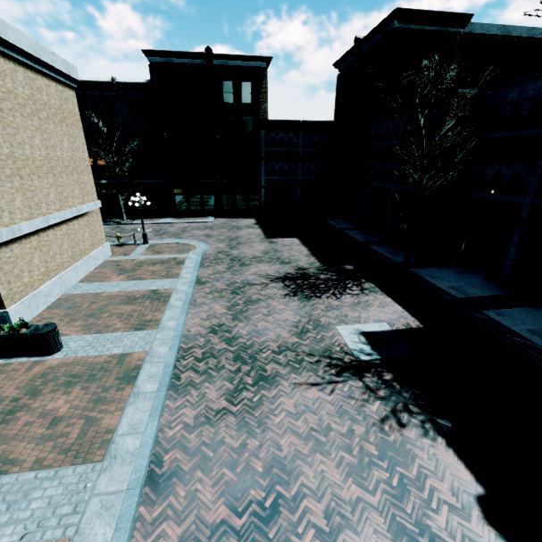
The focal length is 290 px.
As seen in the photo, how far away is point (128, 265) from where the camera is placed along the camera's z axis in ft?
55.6

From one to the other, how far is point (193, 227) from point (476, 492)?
26319mm

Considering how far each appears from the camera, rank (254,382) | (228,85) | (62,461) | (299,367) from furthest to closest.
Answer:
(228,85) → (299,367) → (254,382) → (62,461)

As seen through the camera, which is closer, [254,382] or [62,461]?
[62,461]

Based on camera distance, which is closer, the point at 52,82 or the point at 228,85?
the point at 52,82

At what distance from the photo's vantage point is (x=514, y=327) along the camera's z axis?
34.8 feet

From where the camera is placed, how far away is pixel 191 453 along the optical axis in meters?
6.13

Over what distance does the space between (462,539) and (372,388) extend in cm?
342

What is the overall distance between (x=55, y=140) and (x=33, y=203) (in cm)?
386

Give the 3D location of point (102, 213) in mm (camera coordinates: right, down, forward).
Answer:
(-19707, -6651, 33467)

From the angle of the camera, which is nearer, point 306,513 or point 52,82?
point 306,513

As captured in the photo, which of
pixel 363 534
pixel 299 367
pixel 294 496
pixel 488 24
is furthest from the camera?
pixel 488 24

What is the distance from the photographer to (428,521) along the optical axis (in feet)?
16.2

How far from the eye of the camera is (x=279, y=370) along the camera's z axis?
8.60 m

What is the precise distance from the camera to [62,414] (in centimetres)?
692

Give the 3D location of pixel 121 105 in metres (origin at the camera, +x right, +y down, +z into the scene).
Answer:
(-15.93, -17.63, 30.71)

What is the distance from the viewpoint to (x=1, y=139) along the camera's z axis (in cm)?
1028

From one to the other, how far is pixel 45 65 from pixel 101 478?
1662 centimetres

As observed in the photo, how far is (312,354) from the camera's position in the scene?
366 inches

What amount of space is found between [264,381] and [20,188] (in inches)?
465

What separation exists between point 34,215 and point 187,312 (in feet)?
24.4

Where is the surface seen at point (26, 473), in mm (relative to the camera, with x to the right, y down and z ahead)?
(-4799, 3980, 5580)

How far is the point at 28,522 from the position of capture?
15.8 ft
